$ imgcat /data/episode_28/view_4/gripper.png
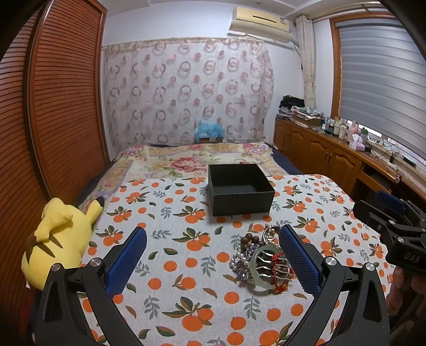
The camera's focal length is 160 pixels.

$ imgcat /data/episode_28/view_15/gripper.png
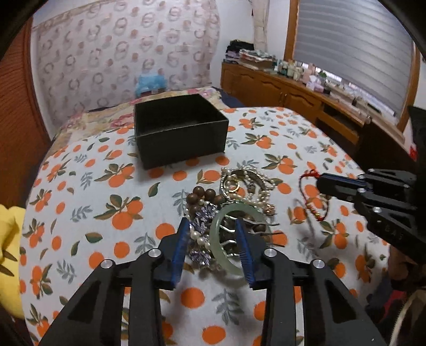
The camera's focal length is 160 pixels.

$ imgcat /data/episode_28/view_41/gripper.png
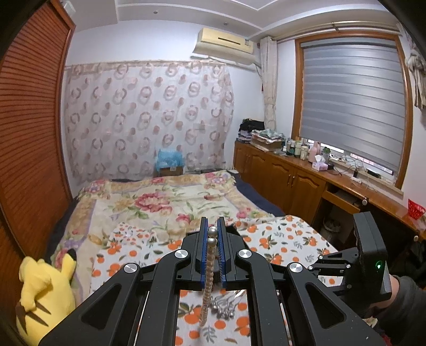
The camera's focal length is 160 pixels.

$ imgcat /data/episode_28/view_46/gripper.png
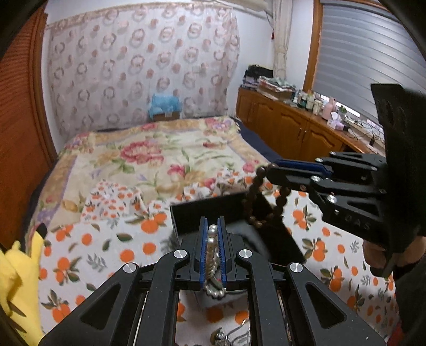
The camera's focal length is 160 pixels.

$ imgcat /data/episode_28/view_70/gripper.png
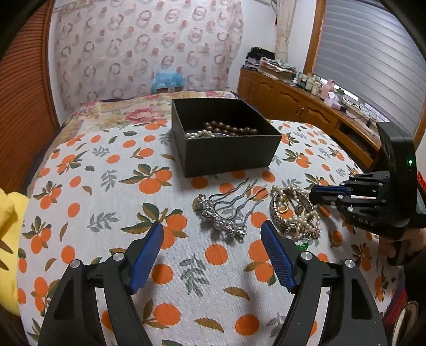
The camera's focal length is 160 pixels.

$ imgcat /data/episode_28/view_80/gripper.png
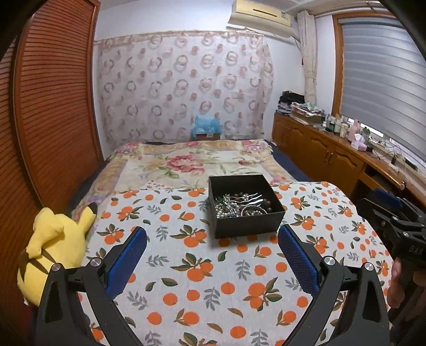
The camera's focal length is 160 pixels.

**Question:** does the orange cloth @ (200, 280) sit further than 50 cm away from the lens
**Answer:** No.

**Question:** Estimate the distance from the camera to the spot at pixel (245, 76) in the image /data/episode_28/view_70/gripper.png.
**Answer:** Approximately 184.1 cm.

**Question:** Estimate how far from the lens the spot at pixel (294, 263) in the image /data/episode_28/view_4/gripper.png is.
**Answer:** The depth is 8.3 cm.

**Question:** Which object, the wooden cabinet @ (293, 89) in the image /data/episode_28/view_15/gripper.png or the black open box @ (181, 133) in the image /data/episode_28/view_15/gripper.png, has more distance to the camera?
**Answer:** Probably the wooden cabinet.

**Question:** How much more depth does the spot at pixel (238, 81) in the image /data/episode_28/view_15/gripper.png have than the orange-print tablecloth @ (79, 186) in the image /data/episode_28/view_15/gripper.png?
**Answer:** I'd say 155.8 cm.

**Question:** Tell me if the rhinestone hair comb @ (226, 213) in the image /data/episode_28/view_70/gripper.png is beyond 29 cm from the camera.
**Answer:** No.

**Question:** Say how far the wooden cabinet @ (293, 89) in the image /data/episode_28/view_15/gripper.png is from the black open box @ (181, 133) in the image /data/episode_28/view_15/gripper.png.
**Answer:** Roughly 142.0 cm.

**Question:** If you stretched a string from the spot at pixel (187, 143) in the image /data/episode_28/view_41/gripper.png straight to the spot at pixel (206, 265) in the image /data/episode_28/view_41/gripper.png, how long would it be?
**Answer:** Close to 217.1 cm.

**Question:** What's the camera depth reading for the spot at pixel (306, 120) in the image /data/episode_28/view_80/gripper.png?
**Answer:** Roughly 153.2 cm from the viewpoint.

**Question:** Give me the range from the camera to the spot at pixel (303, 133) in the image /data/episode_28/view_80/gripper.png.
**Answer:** I'd say 161.2 cm.

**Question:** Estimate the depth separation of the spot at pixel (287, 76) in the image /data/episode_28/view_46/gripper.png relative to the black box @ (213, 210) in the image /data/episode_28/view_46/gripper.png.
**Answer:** Around 137.2 cm deeper.

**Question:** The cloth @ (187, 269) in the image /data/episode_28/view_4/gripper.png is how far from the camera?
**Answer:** 22.9 cm.

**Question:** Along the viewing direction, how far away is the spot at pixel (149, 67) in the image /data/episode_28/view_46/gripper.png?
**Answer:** 136.6 cm, roughly.

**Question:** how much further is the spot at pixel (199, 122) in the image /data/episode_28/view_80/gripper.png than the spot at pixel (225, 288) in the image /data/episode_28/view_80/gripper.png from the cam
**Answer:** by 181.1 cm

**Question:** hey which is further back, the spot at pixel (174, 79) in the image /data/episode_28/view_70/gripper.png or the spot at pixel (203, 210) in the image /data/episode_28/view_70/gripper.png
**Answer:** The spot at pixel (174, 79) in the image /data/episode_28/view_70/gripper.png, it's more distant.

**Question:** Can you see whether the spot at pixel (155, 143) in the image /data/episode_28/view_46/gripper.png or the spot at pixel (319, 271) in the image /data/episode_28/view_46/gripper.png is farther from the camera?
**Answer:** It's the spot at pixel (155, 143) in the image /data/episode_28/view_46/gripper.png.

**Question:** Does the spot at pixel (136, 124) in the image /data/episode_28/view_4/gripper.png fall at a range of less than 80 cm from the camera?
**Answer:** No.

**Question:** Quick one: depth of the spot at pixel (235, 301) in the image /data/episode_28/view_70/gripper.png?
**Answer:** Approximately 11.1 cm.

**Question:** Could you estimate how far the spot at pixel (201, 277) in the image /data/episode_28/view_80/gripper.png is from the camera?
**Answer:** 22.3 cm.

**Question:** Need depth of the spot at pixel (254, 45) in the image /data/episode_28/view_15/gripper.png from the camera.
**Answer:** Roughly 151.7 cm from the viewpoint.

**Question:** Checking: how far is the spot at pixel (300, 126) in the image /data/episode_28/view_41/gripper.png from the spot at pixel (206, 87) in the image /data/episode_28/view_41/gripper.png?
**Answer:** approx 133.7 cm

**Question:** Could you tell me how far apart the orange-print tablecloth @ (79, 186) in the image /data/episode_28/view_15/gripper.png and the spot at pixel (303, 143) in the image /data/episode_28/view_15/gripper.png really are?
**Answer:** That's roughly 41.7 cm.

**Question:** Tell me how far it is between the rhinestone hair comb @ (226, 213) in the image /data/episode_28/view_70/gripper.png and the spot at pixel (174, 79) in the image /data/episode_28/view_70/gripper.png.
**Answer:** 197.0 cm or so.

